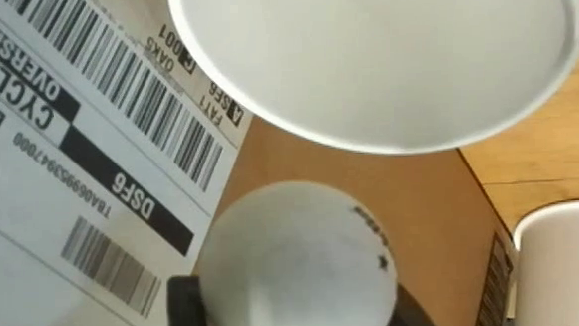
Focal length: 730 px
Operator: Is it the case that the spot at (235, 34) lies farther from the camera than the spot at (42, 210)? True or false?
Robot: true
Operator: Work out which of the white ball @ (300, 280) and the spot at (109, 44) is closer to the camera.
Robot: white ball @ (300, 280)
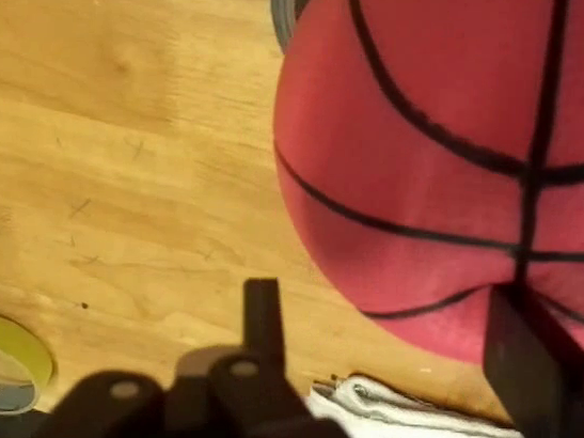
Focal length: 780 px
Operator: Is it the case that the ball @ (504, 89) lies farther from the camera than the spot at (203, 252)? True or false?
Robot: false
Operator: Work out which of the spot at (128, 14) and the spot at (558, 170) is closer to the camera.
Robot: spot at (558, 170)
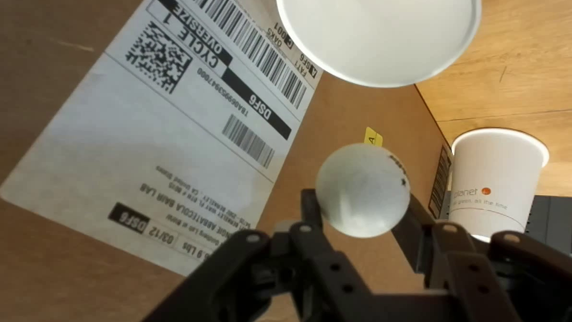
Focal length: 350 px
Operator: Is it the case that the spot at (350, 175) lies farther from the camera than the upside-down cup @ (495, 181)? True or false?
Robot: false
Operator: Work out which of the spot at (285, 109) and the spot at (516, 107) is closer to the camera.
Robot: spot at (285, 109)
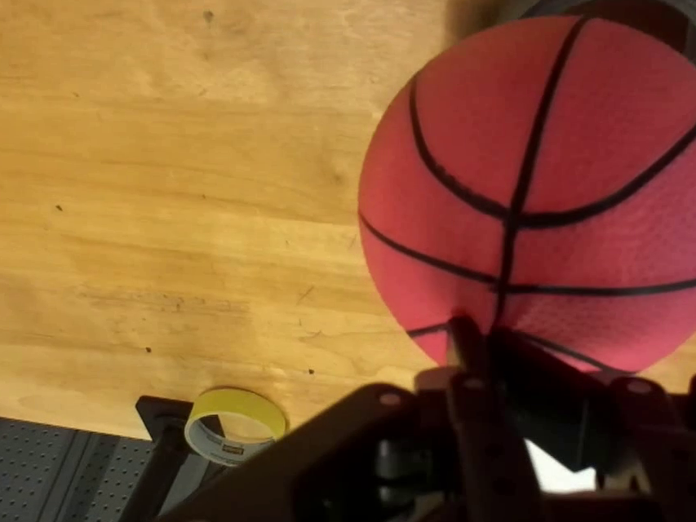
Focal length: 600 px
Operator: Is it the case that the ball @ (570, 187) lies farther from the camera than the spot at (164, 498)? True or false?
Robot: false
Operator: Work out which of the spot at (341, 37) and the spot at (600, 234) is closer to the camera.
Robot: spot at (600, 234)
